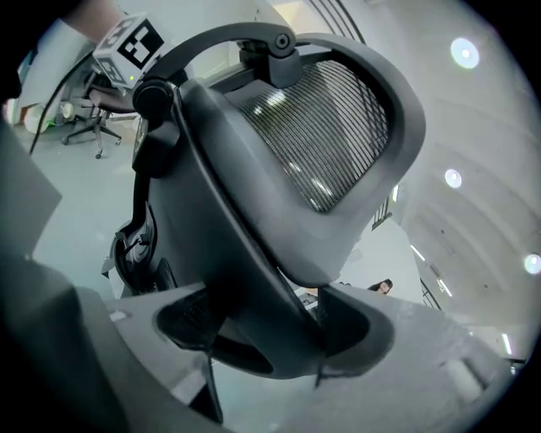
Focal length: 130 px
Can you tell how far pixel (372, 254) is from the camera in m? The camera is 3.16 m from pixel (372, 254).
